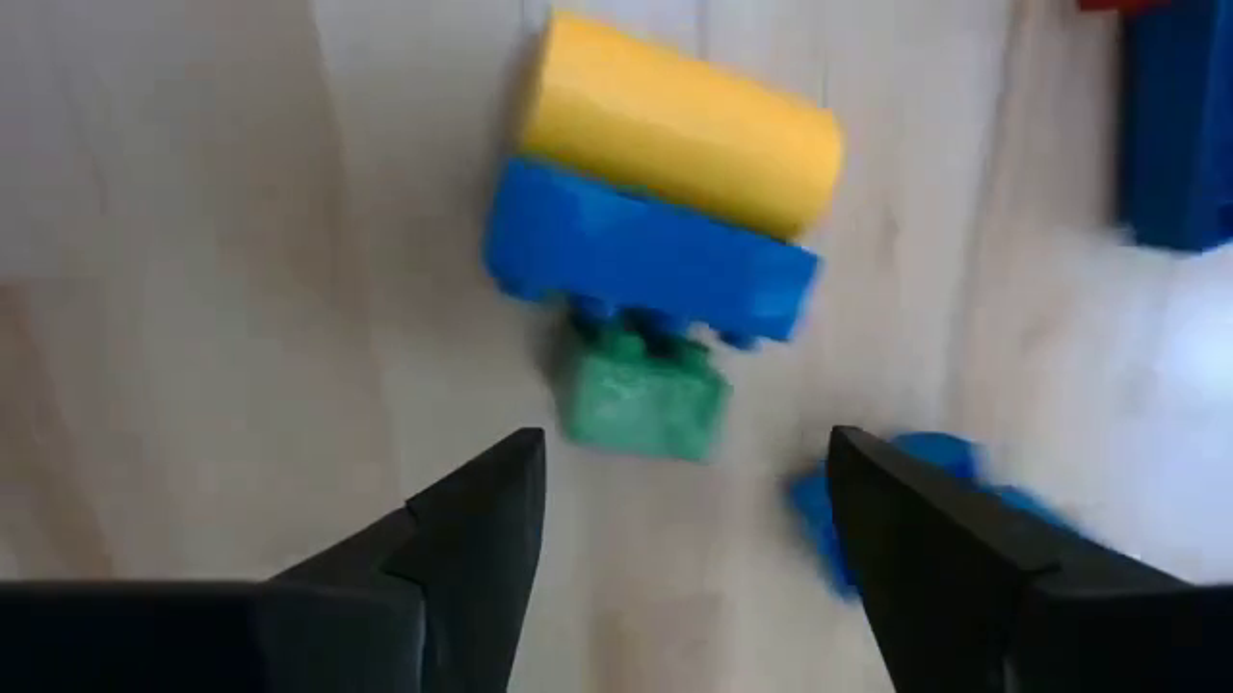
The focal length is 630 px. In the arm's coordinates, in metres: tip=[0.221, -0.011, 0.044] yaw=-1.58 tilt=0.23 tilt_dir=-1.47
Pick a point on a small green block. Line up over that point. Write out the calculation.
Small green block: at (644, 395)
Spot straight below the gripper: (629, 373)
Error right in the image ≈ 0.004 m
Error up in the image ≈ -0.006 m
Image right, in the arm's axes = (cos(yaw), sin(yaw)) = (cos(-1.58), sin(-1.58)) = (-0.009, -1.000)
Image up, in the arm's axes = (-sin(yaw), cos(yaw)) = (1.000, -0.009)
Move = error right × image right + error up × image up = 0.004 × (-0.009, -1.000) + (-0.006) × (1.000, -0.009) = (-0.006, -0.004) m
Goal = tip + move = (0.221, -0.011) + (-0.006, -0.004) = (0.215, -0.015) m
Distance to move = √((-0.006)² + (-0.004)²) = 0.007 m
Lined up before moving (within 0.02 m)? 0.007 < 0.02, so yes
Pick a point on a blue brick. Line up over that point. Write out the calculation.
Blue brick: at (648, 253)
Spot straight below the gripper: (629, 373)
Error right in the image ≈ 0.000 m
Error up in the image ≈ 0.031 m
Image right, in the arm's axes = (cos(yaw), sin(yaw)) = (cos(-1.58), sin(-1.58)) = (-0.009, -1.000)
Image up, in the arm's axes = (-sin(yaw), cos(yaw)) = (1.000, -0.009)
Move = error right × image right + error up × image up = 0.000 × (-0.009, -1.000) + 0.031 × (1.000, -0.009) = (0.031, 0.000) m
Goal = tip + move = (0.221, -0.011) + (0.031, 0.000) = (0.252, -0.011) m
Distance to move = √(0.031² + 0.000²) = 0.031 m
Lined up before moving (within 0.02 m)? 0.031 ≥ 0.02, so no
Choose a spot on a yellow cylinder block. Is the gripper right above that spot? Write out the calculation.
Yellow cylinder block: at (675, 126)
Spot straight below the gripper: (629, 373)
Error right in the image ≈ 0.004 m
Error up in the image ≈ 0.055 m
Image right, in the arm's axes = (cos(yaw), sin(yaw)) = (cos(-1.58), sin(-1.58)) = (-0.009, -1.000)
Image up, in the arm's axes = (-sin(yaw), cos(yaw)) = (1.000, -0.009)
Move = error right × image right + error up × image up = 0.004 × (-0.009, -1.000) + 0.055 × (1.000, -0.009) = (0.055, -0.004) m
Goal = tip + move = (0.221, -0.011) + (0.055, -0.004) = (0.276, -0.015) m
Distance to move = √(0.055² + (-0.004)²) = 0.055 m
Lined up (within 0.02 m)? 0.055 ≥ 0.02, so no
